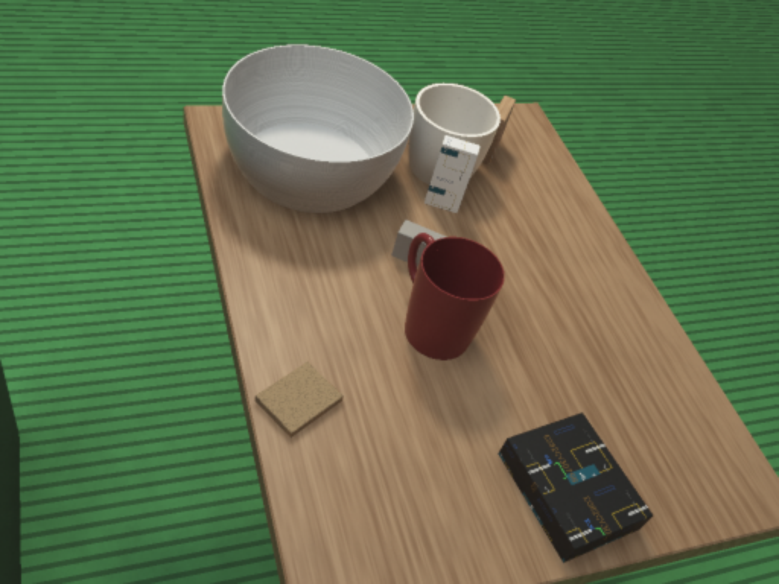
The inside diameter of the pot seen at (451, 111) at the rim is 4.0 inches.
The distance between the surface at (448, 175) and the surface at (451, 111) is 5.2 inches.
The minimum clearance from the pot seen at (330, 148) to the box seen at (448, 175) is 1.6 inches.
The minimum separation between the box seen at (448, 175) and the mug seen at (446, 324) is 5.6 inches.
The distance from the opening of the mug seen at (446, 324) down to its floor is 4.1 inches.
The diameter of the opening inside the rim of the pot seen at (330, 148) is 8.8 inches.
